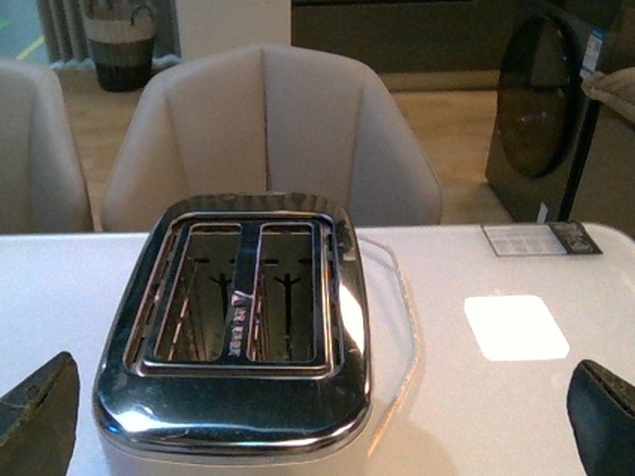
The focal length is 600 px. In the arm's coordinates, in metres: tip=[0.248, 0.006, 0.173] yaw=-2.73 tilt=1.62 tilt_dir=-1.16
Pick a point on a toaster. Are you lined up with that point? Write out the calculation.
Toaster: pixel (236, 403)
Where the gripper would land, going straight down: below the image
Gap right in the image ≈ -0.030 m
Gap up in the image ≈ 0.148 m
Image right, in the arm's axes = (cos(yaw), sin(yaw)) = (cos(-2.73), sin(-2.73)) = (-0.916, -0.400)
Image up, in the arm's axes = (-sin(yaw), cos(yaw)) = (0.400, -0.916)
Move = gap right × image right + gap up × image up = -0.030 × (-0.916, -0.400) + 0.148 × (0.400, -0.916) = (0.087, -0.124) m
New position = tip + move = (0.248, 0.006) + (0.087, -0.124) = (0.335, -0.118) m
Distance to move = √(0.087² + (-0.124)²) = 0.151 m
Lined up (within 0.02 m)? 0.151 ≥ 0.02, so no
